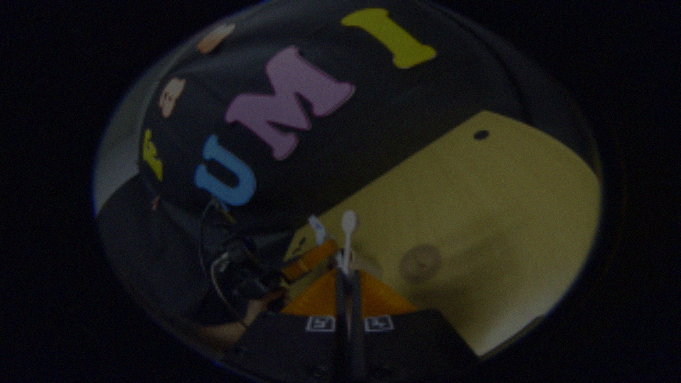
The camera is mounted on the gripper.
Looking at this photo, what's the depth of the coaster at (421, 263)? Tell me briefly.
Around 27.4 centimetres.
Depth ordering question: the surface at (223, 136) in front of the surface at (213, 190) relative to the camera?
yes
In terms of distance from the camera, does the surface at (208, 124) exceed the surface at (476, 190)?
yes
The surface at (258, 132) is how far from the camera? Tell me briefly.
The camera is 49.5 centimetres from the surface at (258, 132).
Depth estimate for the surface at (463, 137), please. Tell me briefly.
40.6 centimetres or so.
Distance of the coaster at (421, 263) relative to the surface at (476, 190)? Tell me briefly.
Approximately 20.4 centimetres.
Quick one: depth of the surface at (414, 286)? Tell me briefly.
Depth: 24.4 centimetres.
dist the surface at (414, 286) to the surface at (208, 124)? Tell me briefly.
They're about 82.4 centimetres apart.
